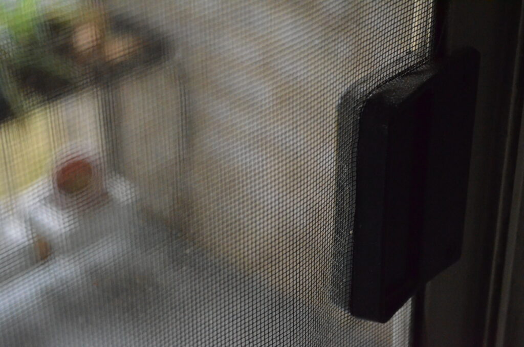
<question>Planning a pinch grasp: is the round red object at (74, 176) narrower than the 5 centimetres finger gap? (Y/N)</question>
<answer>N.</answer>
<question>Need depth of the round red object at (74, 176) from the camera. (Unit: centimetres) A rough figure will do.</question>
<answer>262 centimetres.</answer>
